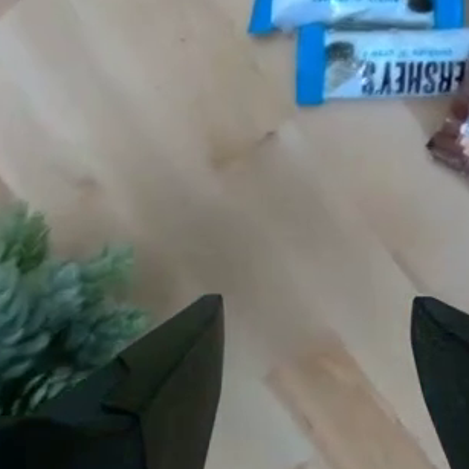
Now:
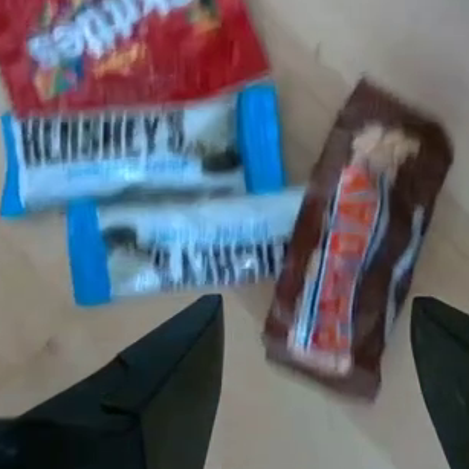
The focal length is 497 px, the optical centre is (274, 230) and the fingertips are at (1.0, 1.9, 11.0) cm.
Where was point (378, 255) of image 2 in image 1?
out of view
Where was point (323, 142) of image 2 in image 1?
out of view
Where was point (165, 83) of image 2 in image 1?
out of view
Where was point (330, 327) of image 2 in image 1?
out of view
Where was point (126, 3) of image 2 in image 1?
out of view
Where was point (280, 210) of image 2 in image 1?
[462, 41]
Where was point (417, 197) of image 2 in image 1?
out of view
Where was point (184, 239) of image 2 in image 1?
[387, 58]
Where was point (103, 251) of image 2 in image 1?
[323, 64]
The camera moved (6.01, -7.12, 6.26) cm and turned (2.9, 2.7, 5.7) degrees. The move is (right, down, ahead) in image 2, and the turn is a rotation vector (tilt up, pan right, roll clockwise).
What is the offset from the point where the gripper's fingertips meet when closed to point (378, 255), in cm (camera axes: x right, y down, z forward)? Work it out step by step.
Match in image 1: out of view, so can't triangulate
Depth ≈ 14.8 cm
Right of the camera = (x − centre x) × depth ÷ focal length = (378 − 274) × 14.8 ÷ 497 = 3.1 cm
Down from the camera = (y − centre y) × depth ÷ focal length = (255 − 230) × 14.8 ÷ 497 = 0.7 cm
Offset = (right, down, depth) − fingertips = (3.1, 0.7, 14.8) − (1.0, 1.9, 11.0) = (2.1, -1.2, 3.8) cm
Between the fingers? no
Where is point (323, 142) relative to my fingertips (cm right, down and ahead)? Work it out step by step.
Match in image 1: out of view, so can't triangulate
Depth ≈ 16.4 cm
Right of the camera = (x − centre x) × depth ÷ focal length = (323 − 274) × 16.4 ÷ 497 = 1.6 cm
Down from the camera = (y − centre y) × depth ÷ focal length = (142 − 230) × 16.4 ÷ 497 = -2.9 cm
Offset = (right, down, depth) − fingertips = (1.6, -2.9, 16.4) − (1.0, 1.9, 11.0) = (0.6, -4.8, 5.4) cm
Between the fingers? no
